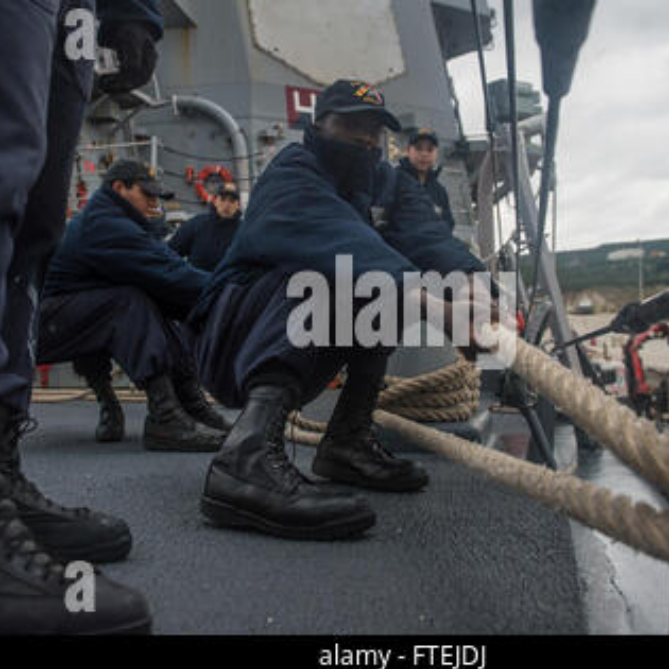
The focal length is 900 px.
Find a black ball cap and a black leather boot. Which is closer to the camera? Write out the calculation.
Black ball cap: pixel (355, 103), depth ≈ 218.4 cm
Black leather boot: pixel (275, 481), depth ≈ 188.7 cm
Depths: 188.7 < 218.4
Answer: black leather boot
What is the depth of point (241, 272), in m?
2.13
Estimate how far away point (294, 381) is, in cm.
201.6
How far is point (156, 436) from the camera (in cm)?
296.1
